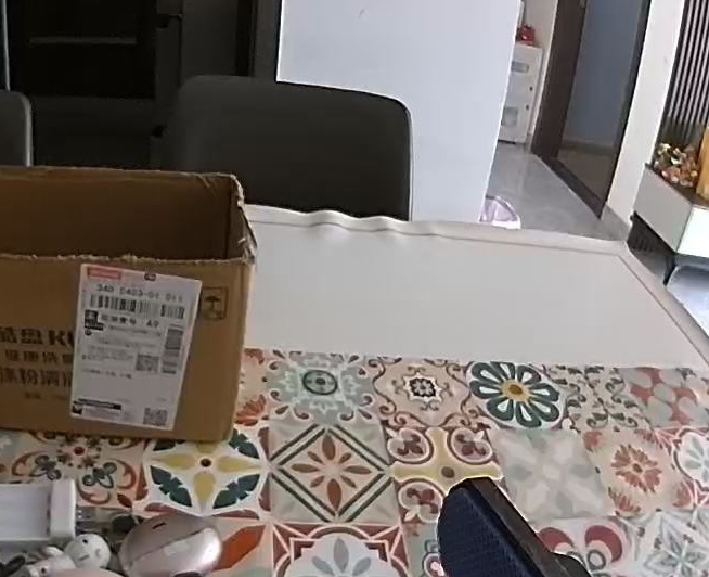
Q: Need the closer of the spot at (640, 503) and the spot at (221, 15) to the camera.
a) the spot at (640, 503)
b) the spot at (221, 15)
A: a) the spot at (640, 503)
Q: Quick one: depth of the spot at (438, 56)?
a) 164.1 centimeters
b) 609.7 centimeters
c) 316.3 centimeters
d) 85.2 centimeters
A: a) 164.1 centimeters
Q: depth check: the spot at (194, 341) vs the spot at (677, 508), which is farther
a) the spot at (677, 508)
b) the spot at (194, 341)
A: a) the spot at (677, 508)
Q: Distance between the spot at (677, 508) and the spot at (438, 56) please
a) 136.5 centimeters
b) 63.9 centimeters
c) 291.5 centimeters
A: a) 136.5 centimeters
